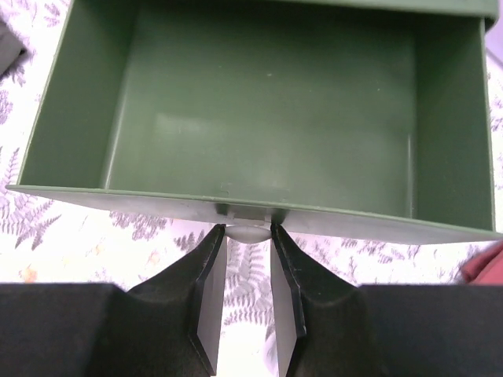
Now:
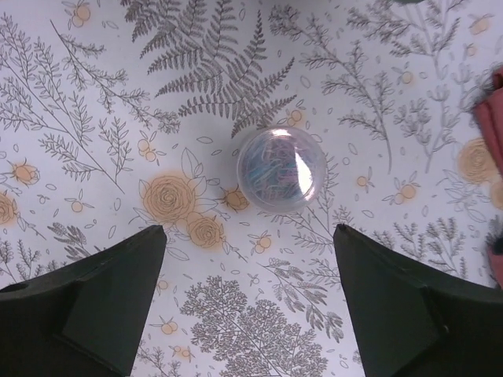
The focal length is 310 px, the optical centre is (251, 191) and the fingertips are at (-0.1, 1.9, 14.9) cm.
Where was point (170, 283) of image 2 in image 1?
out of view
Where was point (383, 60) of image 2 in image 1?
[373, 266]
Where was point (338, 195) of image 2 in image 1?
out of view
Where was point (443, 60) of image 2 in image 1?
[419, 262]
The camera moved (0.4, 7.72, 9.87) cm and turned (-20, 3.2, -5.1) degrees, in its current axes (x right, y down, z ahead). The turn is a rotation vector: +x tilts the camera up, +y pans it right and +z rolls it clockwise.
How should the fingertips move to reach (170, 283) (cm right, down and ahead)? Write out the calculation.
Same point in image 1: out of view, so can't triangulate
Estimated depth: about 27.2 cm
Right of the camera = (x - centre x) * depth / focal length = (170 - 251) * 27.2 / 310 = -7.1 cm
Down from the camera = (y - centre y) * depth / focal length = (283 - 191) * 27.2 / 310 = 8.1 cm
From the fingertips = (right, down, depth) - fingertips = (-7.1, 8.1, 27.2) - (-0.1, 1.9, 14.9) = (-7.0, 6.2, 12.3) cm
Is that point where the fingertips would close? no
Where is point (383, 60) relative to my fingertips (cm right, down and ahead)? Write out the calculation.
Same point in image 1: (373, 266)
Lens distortion: small
With the camera's turn undone = (373, 266) rotated by (20, -3.2, 5.1) degrees = (348, 165)
Disparity in y = 165 - 60 = 105 px
Pixels from centre = 165 - 191 = -26 px
Depth = (focal length * move down - pixels from centre * move ahead) / disparity = (310 * 7.72 - (-26) * 9.87) / 105 = (2393.2 - (-256.62)) / 105 = 2649.82 / 105 = 25.2 cm
Right of the camera: about 10.8 cm
Down from the camera: about -10.9 cm
From the fingertips = (right, down, depth) - fingertips = (10.8, -10.9, 25.2) - (-0.1, 1.9, 14.9) = (10.9, -12.8, 10.3) cm
Is that point where the fingertips would close? no
